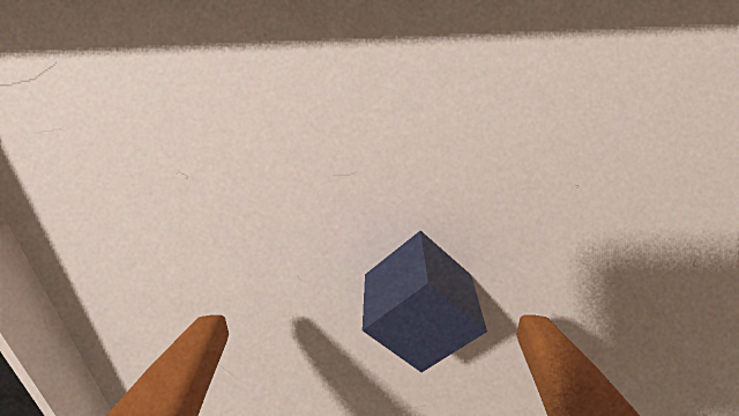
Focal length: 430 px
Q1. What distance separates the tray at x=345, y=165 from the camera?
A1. 0.111 meters

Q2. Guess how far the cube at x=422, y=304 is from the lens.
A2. 0.104 meters

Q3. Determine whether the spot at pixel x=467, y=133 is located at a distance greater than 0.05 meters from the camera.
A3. Yes

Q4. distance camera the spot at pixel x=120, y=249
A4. 0.126 meters

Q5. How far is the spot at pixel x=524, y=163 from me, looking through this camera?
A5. 0.109 meters

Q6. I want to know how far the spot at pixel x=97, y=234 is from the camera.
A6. 0.123 meters

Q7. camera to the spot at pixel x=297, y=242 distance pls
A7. 0.123 meters

